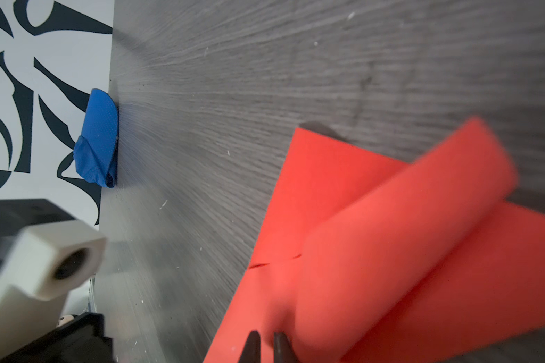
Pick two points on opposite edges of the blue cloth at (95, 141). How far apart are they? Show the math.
Physical size: about 15.2 cm
Edge pixels: (94, 182), (97, 88)
Apparent size = sqrt((97 - 94)^2 + (182 - 88)^2) = 94 px
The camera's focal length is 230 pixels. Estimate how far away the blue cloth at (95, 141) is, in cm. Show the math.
Depth = focal length * physical size / apparent size = 230 * 15.2 / 94 = 37.2 cm
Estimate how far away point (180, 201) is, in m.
0.18
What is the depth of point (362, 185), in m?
0.07
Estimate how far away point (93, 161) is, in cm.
38.6
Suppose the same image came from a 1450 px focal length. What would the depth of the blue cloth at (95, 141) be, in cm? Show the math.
Depth = focal length * physical size / apparent size = 1450 * 15.2 / 94 = 234.5 cm
